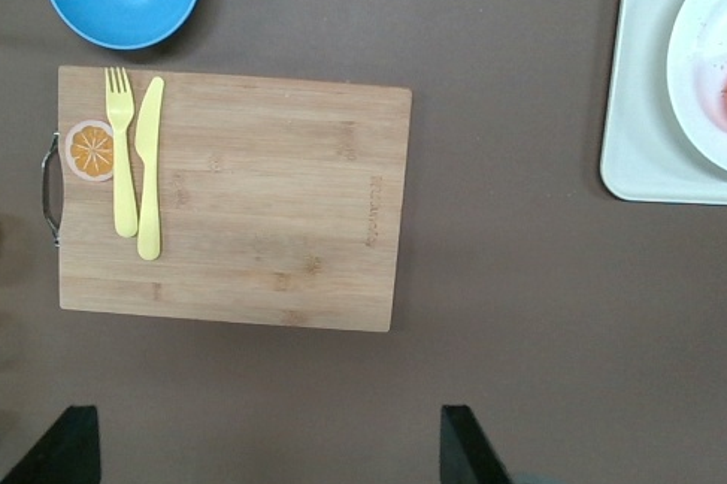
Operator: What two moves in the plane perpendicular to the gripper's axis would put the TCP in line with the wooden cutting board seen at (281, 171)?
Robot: 0.6 inches left, then 2.2 inches up.
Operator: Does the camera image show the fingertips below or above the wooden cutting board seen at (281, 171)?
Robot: Below.
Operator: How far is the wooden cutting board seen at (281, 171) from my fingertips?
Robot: 15.3 inches.
